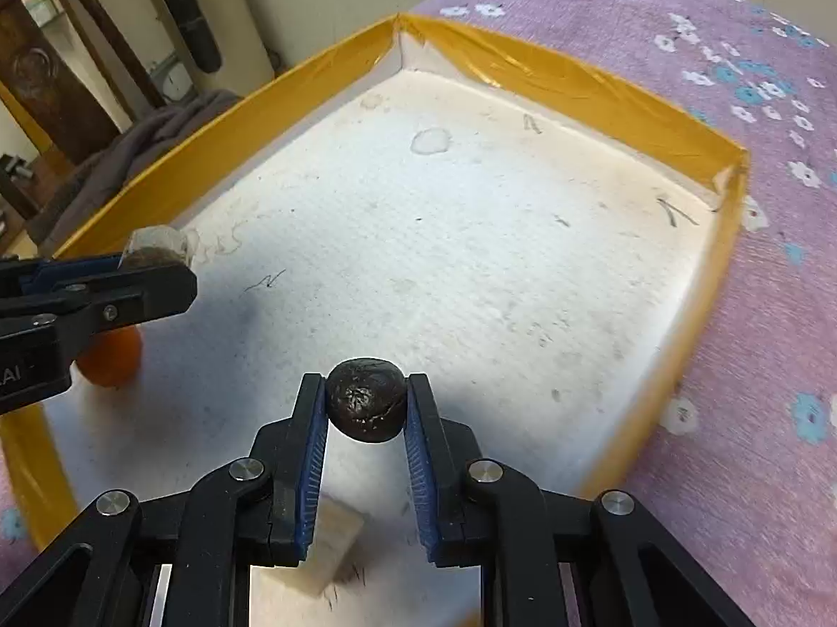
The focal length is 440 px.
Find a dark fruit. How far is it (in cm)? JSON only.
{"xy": [366, 401], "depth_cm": 10.9}
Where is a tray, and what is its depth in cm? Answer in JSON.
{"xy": [505, 254], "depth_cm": 18.1}
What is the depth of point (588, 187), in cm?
19.2
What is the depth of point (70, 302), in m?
0.101
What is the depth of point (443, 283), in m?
0.180
